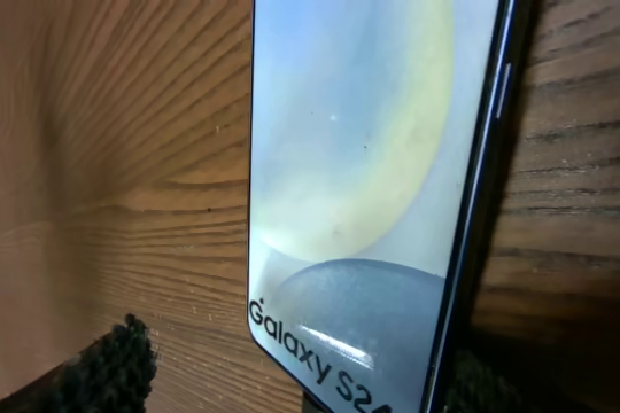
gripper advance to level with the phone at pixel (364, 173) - 1.7 centimeters.
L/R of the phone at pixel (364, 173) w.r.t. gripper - Right.
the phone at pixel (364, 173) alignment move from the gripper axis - Right by 1.5 centimeters, up by 3.9 centimeters.
